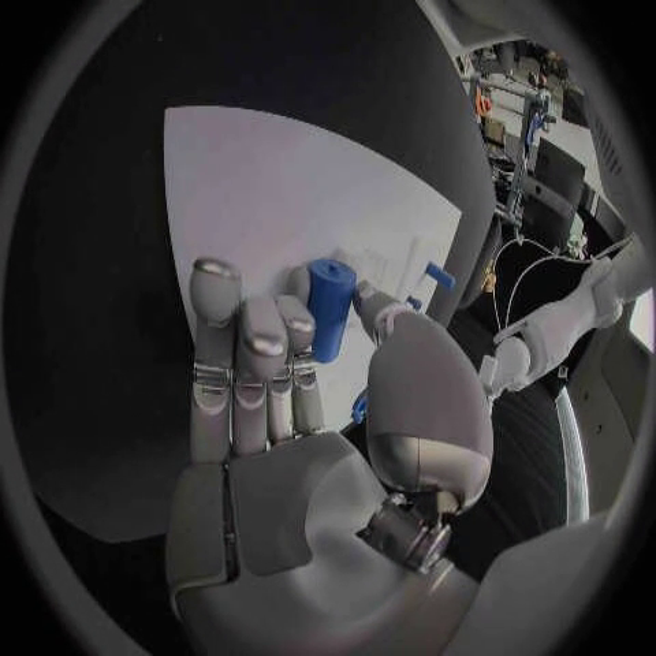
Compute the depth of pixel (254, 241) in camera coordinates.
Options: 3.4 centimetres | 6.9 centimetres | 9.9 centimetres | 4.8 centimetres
9.9 centimetres
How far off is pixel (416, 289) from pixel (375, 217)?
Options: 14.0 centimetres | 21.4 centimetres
14.0 centimetres
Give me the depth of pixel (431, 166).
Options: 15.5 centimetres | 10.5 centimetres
15.5 centimetres
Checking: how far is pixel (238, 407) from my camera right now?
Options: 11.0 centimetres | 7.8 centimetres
7.8 centimetres
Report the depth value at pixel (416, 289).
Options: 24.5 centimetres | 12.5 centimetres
24.5 centimetres
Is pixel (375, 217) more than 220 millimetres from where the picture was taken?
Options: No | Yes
No
